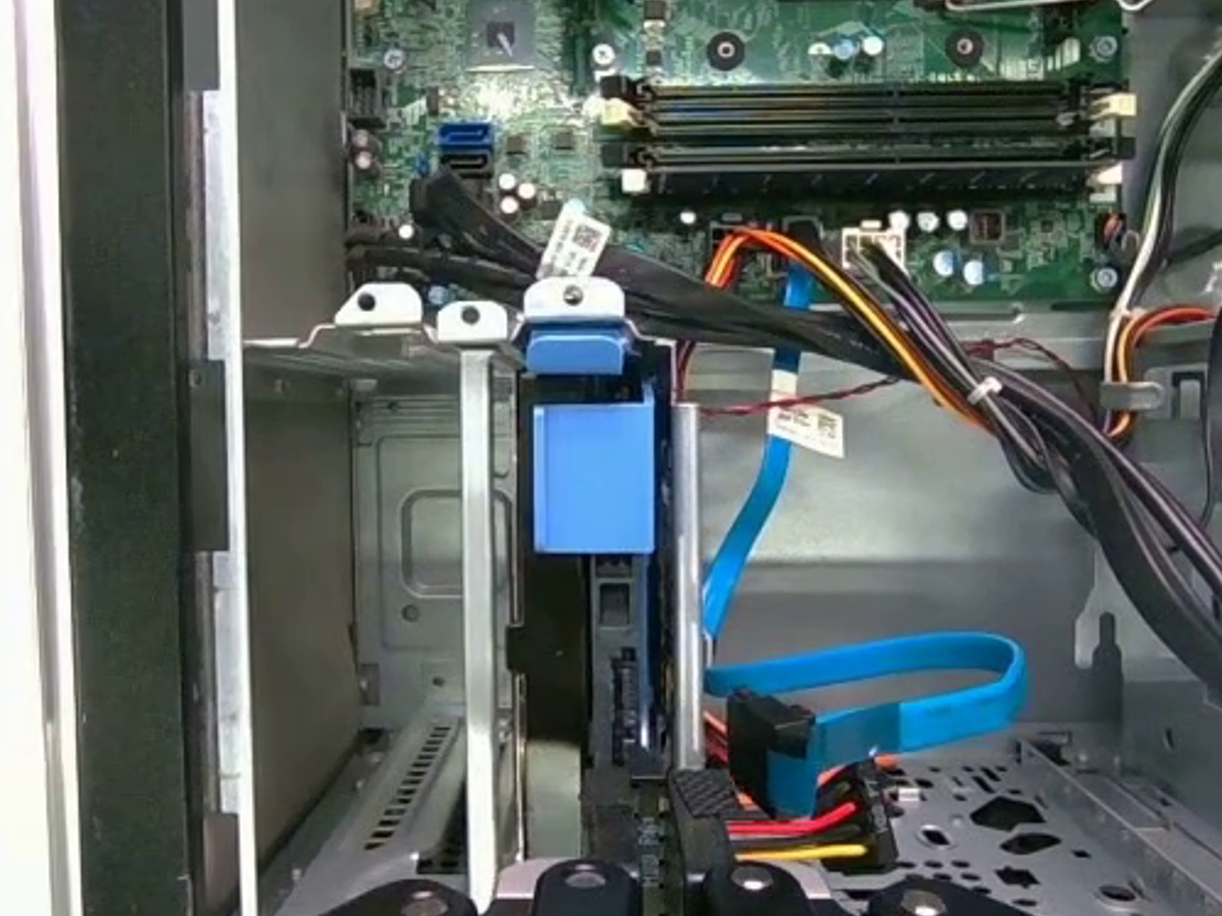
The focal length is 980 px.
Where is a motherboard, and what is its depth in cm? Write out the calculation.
Location: (684, 37)
Opposite edges: (351, 73), (1122, 73)
Span in the image = 1122 - 351 = 771 px
Real span ≈ 24.3 cm
Depth = focal length · real span / span in the image = 980 · 24.3 / 771 = 30.9 cm
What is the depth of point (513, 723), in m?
0.177
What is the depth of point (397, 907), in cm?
10.3
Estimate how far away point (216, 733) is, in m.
0.163
